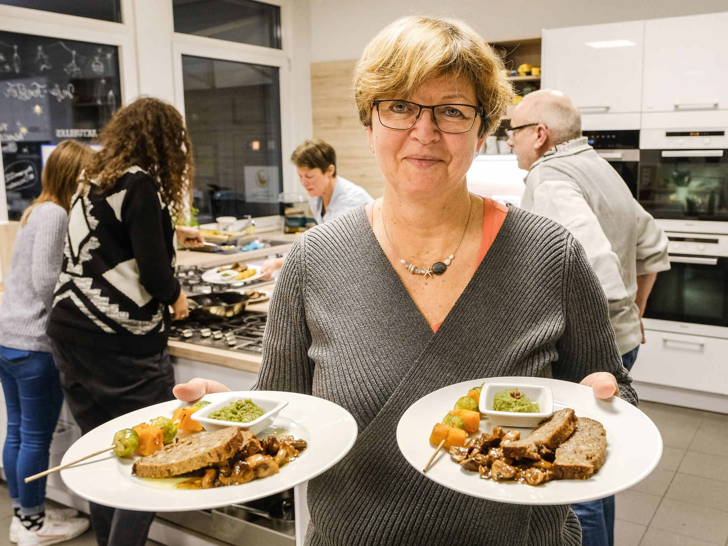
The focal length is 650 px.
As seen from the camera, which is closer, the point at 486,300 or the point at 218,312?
the point at 486,300

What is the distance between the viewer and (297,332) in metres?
1.13

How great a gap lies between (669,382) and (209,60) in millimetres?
3963

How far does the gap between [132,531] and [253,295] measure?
1.06 meters

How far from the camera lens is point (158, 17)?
14.7ft

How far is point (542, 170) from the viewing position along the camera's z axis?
2238 millimetres

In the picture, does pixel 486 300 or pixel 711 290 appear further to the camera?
pixel 711 290

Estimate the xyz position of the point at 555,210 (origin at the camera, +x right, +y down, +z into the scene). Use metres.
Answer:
(0.61, -0.20, 2.06)

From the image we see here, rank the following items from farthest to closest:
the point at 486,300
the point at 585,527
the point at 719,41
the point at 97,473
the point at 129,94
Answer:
the point at 129,94 → the point at 719,41 → the point at 585,527 → the point at 486,300 → the point at 97,473

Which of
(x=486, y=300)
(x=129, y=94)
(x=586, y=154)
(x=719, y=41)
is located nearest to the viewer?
(x=486, y=300)

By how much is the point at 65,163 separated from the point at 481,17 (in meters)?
3.53

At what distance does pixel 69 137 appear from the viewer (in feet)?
13.3

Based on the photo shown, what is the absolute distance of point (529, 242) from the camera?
108 centimetres

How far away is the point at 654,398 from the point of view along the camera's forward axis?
13.5 feet

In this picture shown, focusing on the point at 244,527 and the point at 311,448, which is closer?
the point at 311,448

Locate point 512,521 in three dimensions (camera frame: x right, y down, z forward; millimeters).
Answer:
(234, 390, 1021)

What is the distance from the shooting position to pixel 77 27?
402 cm

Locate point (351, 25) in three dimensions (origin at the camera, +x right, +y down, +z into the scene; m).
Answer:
(-0.10, -2.12, 5.57)

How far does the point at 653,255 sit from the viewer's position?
7.92 feet

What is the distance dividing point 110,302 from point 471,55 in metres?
1.56

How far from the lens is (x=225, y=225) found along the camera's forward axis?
14.7ft

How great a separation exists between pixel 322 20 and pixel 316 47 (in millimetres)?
229

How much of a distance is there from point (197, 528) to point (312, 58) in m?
4.47
